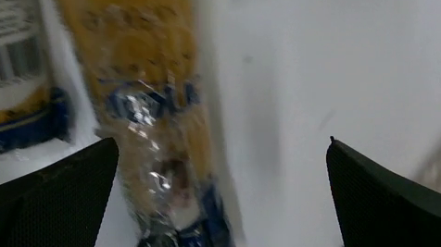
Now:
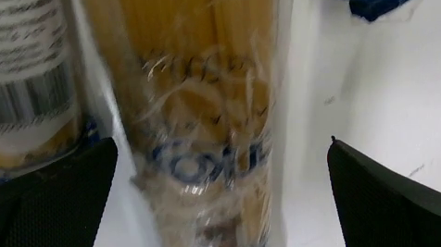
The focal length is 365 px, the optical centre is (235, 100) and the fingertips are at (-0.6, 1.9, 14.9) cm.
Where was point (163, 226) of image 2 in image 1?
[125, 171]
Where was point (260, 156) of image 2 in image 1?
[194, 95]
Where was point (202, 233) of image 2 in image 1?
[157, 169]
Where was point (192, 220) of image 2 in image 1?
[147, 158]
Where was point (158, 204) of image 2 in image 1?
[120, 148]
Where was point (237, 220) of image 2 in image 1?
[184, 155]
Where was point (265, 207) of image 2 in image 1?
[206, 144]
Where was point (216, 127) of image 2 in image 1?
[154, 68]
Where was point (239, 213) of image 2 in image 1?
[185, 148]
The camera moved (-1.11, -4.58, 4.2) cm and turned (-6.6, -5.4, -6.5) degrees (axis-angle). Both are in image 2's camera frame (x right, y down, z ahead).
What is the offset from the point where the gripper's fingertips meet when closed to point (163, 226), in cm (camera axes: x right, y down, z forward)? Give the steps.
In image 1: (125, 171)
Lens distortion: small
Corrected for the turn = (125, 171) rotated by (6.6, 5.4, 6.5) degrees = (158, 117)
Disparity in y = 117 - 226 = -109 px
Pixels from centre = 117 - 100 = 17 px
Depth = (focal length × move down - pixels from centre × move ahead) / disparity = (365 × (-4.58) - 17 × 4.2) / (-109) = (-1671.7 - 71.4) / (-109) = -1743.1 / (-109) = 16.0 cm
Right of the camera = (x - centre x) × depth / focal length = (163 - 235) × 16.0 / 365 = -3.2 cm
Down from the camera = (y - centre y) × depth / focal length = (226 - 100) × 16.0 / 365 = 5.5 cm
Offset = (right, down, depth) - fingertips = (-3.2, 5.5, 16.0) - (-0.6, 1.9, 14.9) = (-2.6, 3.6, 1.1) cm
Between the fingers? no
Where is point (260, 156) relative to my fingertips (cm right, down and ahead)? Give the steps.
In image 1: (194, 95)
Lens distortion: small
Corrected for the turn = (194, 95) rotated by (6.6, 5.4, 6.5) degrees = (232, 50)
Disparity in y = 50 - 156 = -106 px
Pixels from centre = 50 - 100 = -50 px
Depth = (focal length × move down - pixels from centre × move ahead) / disparity = (365 × (-4.58) - (-50) × 4.2) / (-106) = (-1671.7 - (-210)) / (-106) = -1461.7 / (-106) = 13.8 cm
Right of the camera = (x - centre x) × depth / focal length = (260 - 235) × 13.8 / 365 = 0.9 cm
Down from the camera = (y - centre y) × depth / focal length = (156 - 100) × 13.8 / 365 = 2.1 cm
Offset = (right, down, depth) - fingertips = (0.9, 2.1, 13.8) - (-0.6, 1.9, 14.9) = (1.5, 0.2, -1.1) cm
Between the fingers? yes
